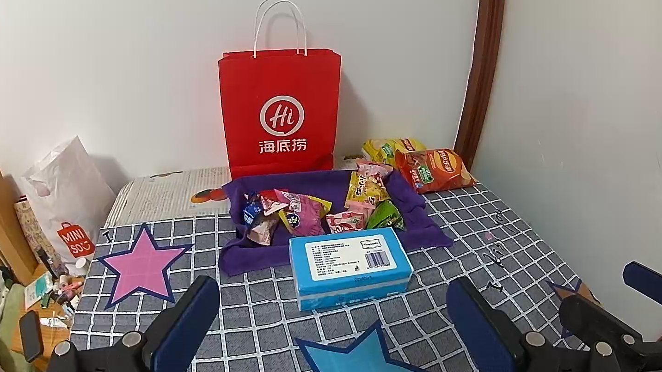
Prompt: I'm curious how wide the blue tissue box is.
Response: 3.9in

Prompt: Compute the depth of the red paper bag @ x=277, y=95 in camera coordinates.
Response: 19.3in

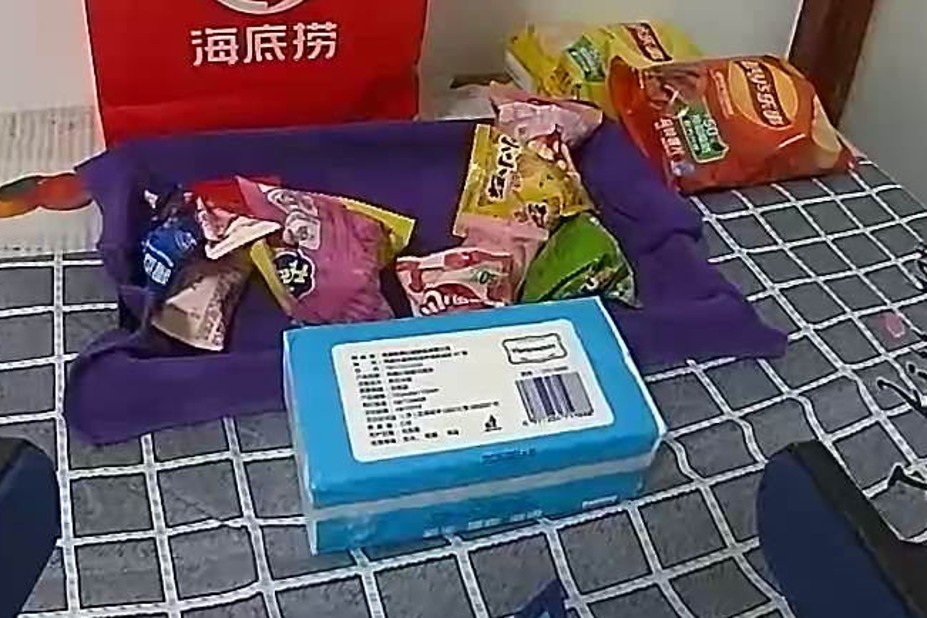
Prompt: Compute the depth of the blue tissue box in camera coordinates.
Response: 14.1in

